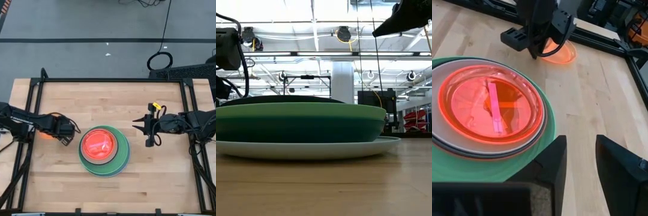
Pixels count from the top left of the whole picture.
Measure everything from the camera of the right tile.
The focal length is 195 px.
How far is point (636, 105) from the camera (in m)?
0.53
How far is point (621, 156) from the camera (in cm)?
7.6
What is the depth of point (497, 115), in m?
0.30
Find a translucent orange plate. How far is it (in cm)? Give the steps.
Pixel: (492, 105)
Endpoints: (438, 99), (543, 109)
Span in the image = sqrt((543 - 438)**2 + (109 - 99)**2) = 105 px
True span ~ 15.3 cm
Distance = focal length * true span / span in the image = 195 * 15.3 / 105 = 28.4 cm
